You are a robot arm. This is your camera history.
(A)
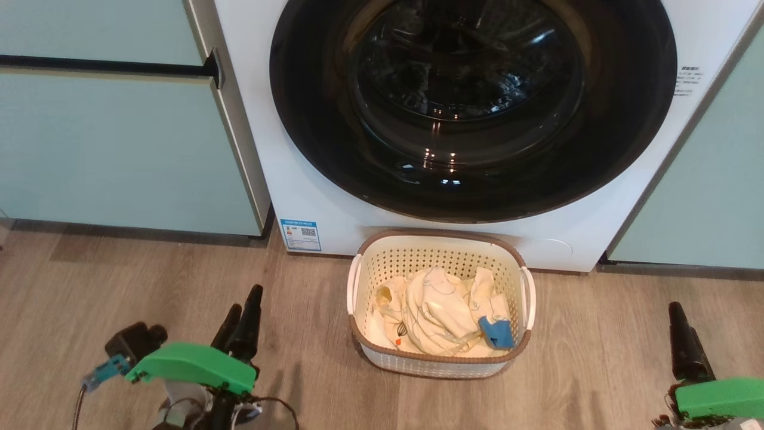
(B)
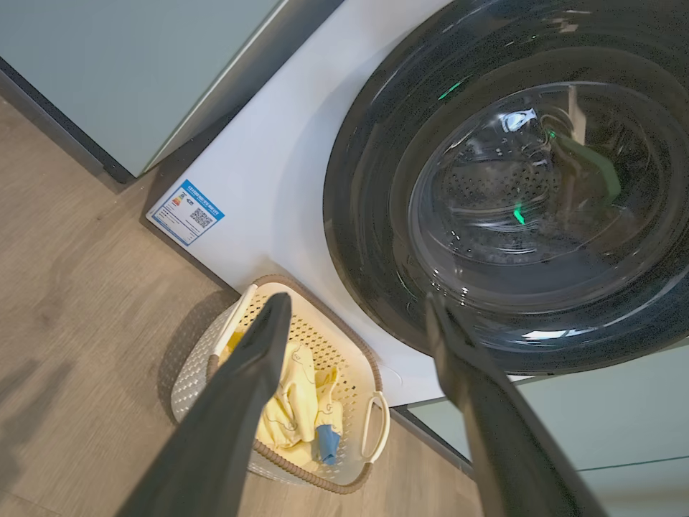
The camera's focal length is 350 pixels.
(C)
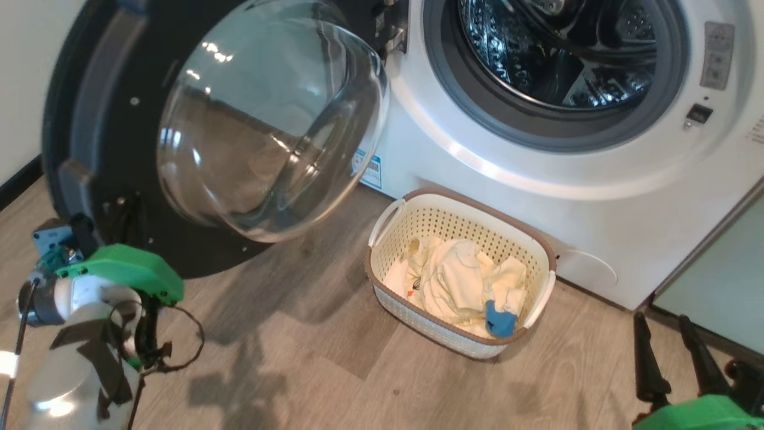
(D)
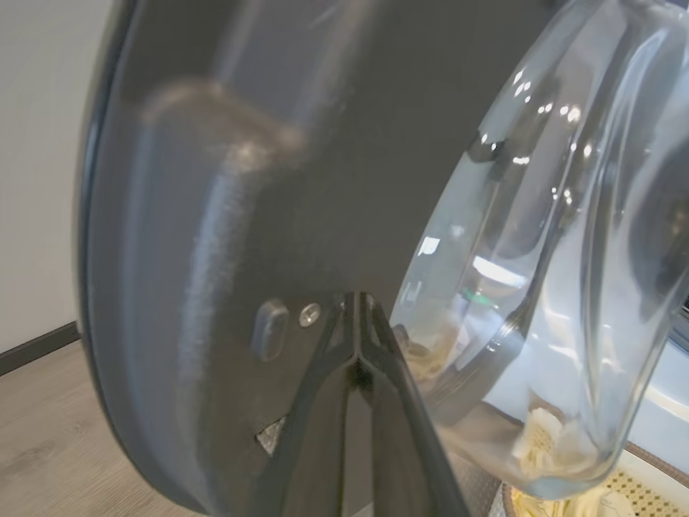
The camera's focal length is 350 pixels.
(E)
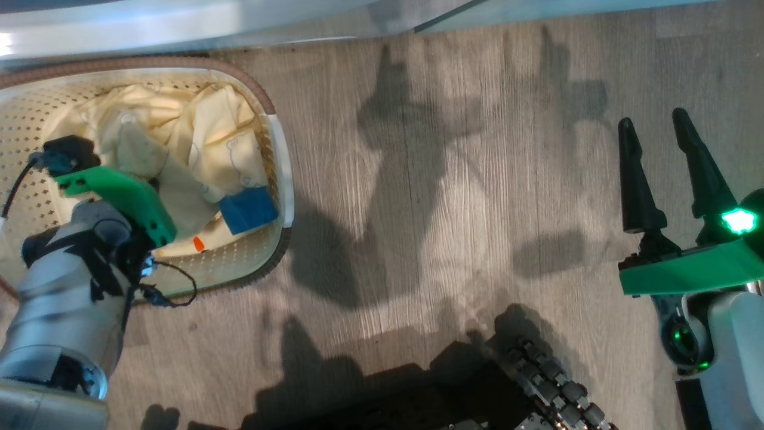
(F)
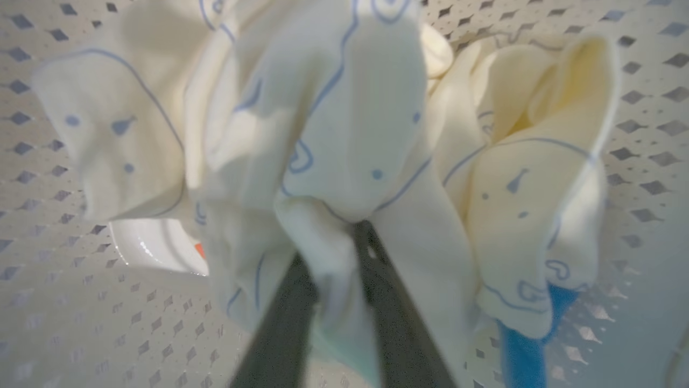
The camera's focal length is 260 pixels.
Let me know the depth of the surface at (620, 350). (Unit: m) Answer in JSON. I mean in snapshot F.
{"result_m": 0.101}
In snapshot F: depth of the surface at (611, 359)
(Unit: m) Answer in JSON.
{"result_m": 0.102}
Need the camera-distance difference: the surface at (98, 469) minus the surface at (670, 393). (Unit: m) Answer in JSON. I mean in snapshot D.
{"result_m": 0.139}
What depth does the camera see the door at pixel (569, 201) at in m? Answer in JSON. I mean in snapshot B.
{"result_m": 0.391}
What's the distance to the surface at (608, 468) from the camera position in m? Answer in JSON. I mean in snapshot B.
{"result_m": 0.743}
